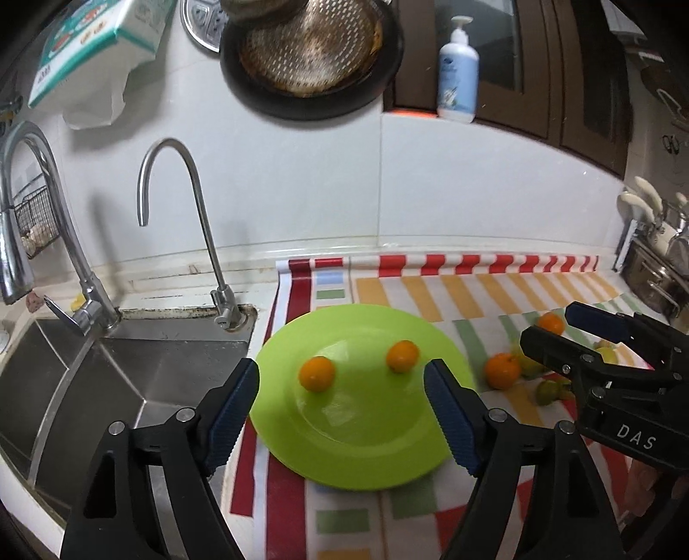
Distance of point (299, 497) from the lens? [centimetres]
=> 16.2cm
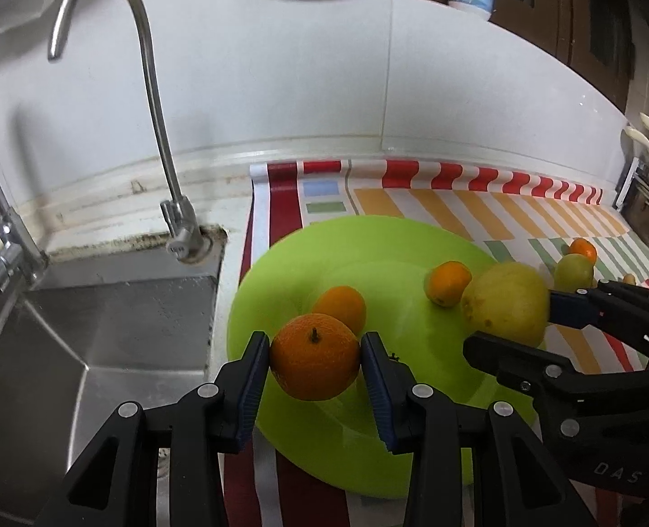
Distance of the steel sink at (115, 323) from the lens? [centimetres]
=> 26.3cm
